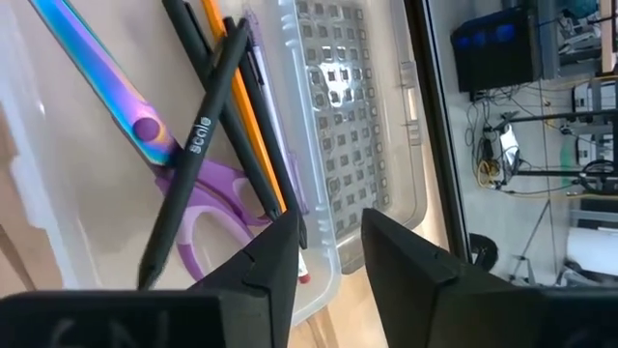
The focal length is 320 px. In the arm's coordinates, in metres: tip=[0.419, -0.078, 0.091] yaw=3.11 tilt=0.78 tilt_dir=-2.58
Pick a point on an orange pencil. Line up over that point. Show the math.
Orange pencil: pixel (241, 106)
Where the gripper would land: (233, 212)
Offset right in the picture ≈ 0.004 m
Offset up in the picture ≈ 0.059 m
Picture right, in the arm's axes = (cos(yaw), sin(yaw)) = (cos(3.11), sin(3.11)) = (-1.000, 0.032)
Picture up, in the arm's axes = (-sin(yaw), cos(yaw)) = (-0.032, -1.000)
Move = offset right · picture right + offset up · picture up = 0.004 · (-1.000, 0.032) + 0.059 · (-0.032, -1.000) = (-0.006, -0.059) m
New position = tip + move = (0.419, -0.078) + (-0.006, -0.059) = (0.413, -0.137) m
Distance to move = √((-0.006)² + (-0.059)²) = 0.059 m
Already lined up (within 0.02 m)? 0.059 ≥ 0.02, so no
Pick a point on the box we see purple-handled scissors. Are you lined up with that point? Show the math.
Box we see purple-handled scissors: pixel (210, 201)
Where the gripper would land: (233, 212)
Offset right in the picture ≈ -0.014 m
Offset up in the picture ≈ 0.007 m
Picture right, in the arm's axes = (cos(yaw), sin(yaw)) = (cos(3.11), sin(3.11)) = (-1.000, 0.032)
Picture up, in the arm's axes = (-sin(yaw), cos(yaw)) = (-0.032, -1.000)
Move = offset right · picture right + offset up · picture up = -0.014 · (-1.000, 0.032) + 0.007 · (-0.032, -1.000) = (0.014, -0.007) m
New position = tip + move = (0.419, -0.078) + (0.014, -0.007) = (0.433, -0.085) m
Distance to move = √(0.014² + (-0.007)²) = 0.016 m
Lined up (within 0.02 m)? 0.016 < 0.02, so yes
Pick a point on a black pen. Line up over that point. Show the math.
Black pen: pixel (198, 145)
Where the gripper would land: (233, 212)
Offset right in the picture ≈ -0.026 m
Offset up in the picture ≈ 0.032 m
Picture right, in the arm's axes = (cos(yaw), sin(yaw)) = (cos(3.11), sin(3.11)) = (-1.000, 0.032)
Picture up, in the arm's axes = (-sin(yaw), cos(yaw)) = (-0.032, -1.000)
Move = offset right · picture right + offset up · picture up = -0.026 · (-1.000, 0.032) + 0.032 · (-0.032, -1.000) = (0.025, -0.033) m
New position = tip + move = (0.419, -0.078) + (0.025, -0.033) = (0.444, -0.111) m
Distance to move = √(0.025² + (-0.033)²) = 0.041 m
Already lined up (within 0.02 m)? 0.041 ≥ 0.02, so no
